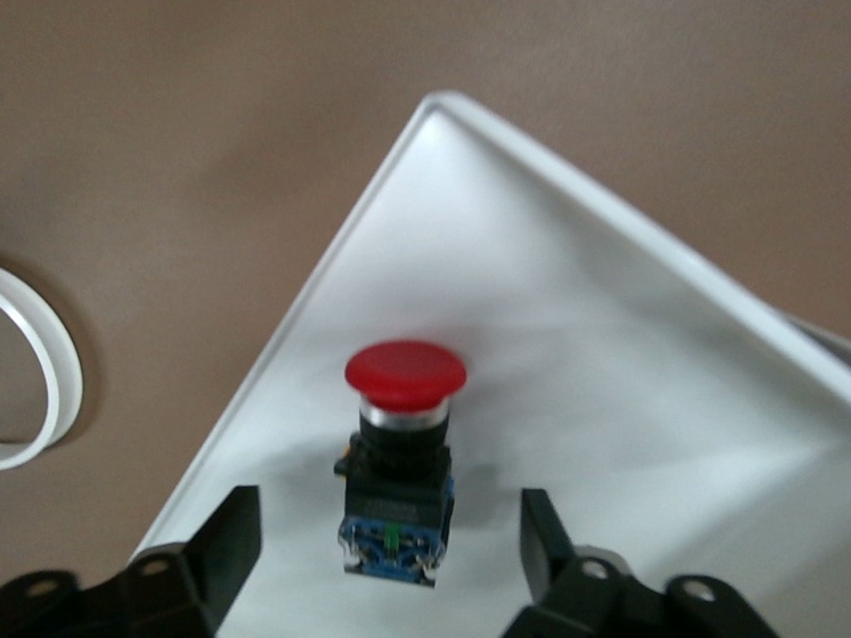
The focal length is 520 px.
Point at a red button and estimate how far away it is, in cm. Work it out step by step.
Position in the image: (400, 375)
Edges: (345, 376), (466, 376)
Size in the image = 466 - 345 = 121 px
Real size ≈ 4.0 cm
Distance from the camera = focal length · real size / size in the image = 520 · 4.0 / 121 = 17.2 cm
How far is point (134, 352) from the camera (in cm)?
37.5
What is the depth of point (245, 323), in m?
0.355
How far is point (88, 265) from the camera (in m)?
0.360
